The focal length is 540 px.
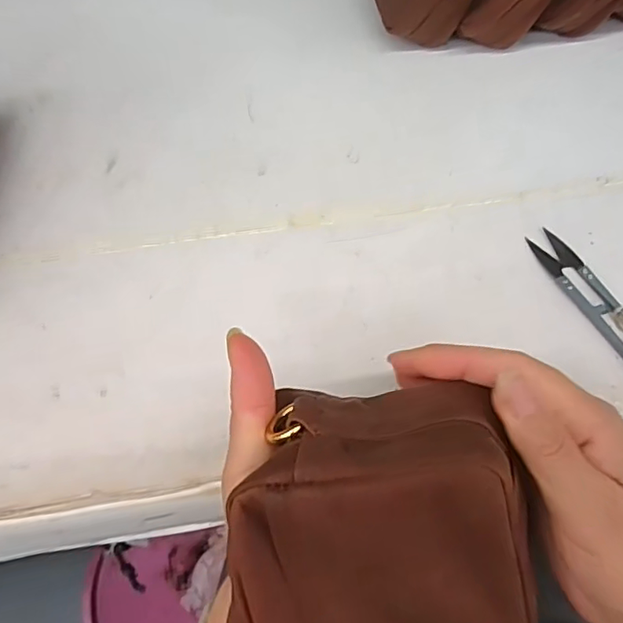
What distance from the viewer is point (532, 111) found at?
386 mm

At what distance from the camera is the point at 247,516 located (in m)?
0.22

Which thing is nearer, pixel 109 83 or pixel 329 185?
pixel 329 185

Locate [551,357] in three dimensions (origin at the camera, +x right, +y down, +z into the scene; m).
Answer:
(0.134, 0.025, 0.297)

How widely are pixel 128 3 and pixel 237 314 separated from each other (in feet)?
1.20

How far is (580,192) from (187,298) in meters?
0.27

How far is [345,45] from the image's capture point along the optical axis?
17.68 inches

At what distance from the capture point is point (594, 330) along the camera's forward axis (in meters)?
0.30

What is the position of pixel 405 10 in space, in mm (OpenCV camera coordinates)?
(73, -236, 398)

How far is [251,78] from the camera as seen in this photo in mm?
441

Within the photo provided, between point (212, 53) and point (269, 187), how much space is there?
16.9 centimetres

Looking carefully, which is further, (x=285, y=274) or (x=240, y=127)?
(x=240, y=127)

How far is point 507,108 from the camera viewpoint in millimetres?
392

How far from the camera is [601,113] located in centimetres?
38.0

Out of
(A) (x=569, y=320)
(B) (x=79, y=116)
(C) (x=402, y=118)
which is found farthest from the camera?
(B) (x=79, y=116)

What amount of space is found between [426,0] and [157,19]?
0.26 meters

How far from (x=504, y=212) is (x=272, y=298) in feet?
0.54

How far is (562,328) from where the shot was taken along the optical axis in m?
0.30

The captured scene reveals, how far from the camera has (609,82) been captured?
0.39 meters

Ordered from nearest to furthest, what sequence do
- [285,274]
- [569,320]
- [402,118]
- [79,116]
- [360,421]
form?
[360,421] → [569,320] → [285,274] → [402,118] → [79,116]

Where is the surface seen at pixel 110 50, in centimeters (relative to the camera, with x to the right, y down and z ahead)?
(-17.8, -23.2, 48.0)

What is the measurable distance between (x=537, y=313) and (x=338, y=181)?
16.2 centimetres

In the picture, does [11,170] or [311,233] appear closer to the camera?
[311,233]
